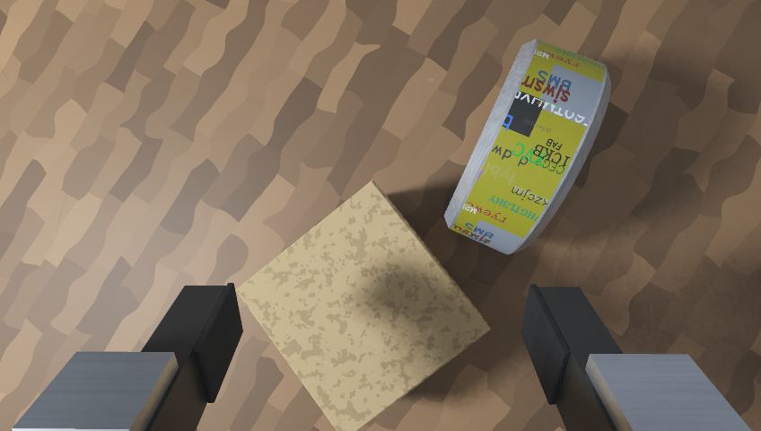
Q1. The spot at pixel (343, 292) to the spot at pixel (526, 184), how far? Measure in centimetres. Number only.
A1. 8.3

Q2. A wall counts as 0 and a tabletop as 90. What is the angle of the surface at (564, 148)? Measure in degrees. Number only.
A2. 85

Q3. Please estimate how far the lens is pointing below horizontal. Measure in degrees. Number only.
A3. 83

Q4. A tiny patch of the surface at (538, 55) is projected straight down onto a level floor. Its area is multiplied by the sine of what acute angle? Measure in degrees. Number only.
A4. 55

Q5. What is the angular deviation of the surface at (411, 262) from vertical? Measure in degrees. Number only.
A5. 90

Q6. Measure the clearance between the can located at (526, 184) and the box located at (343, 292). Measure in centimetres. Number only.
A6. 1.3

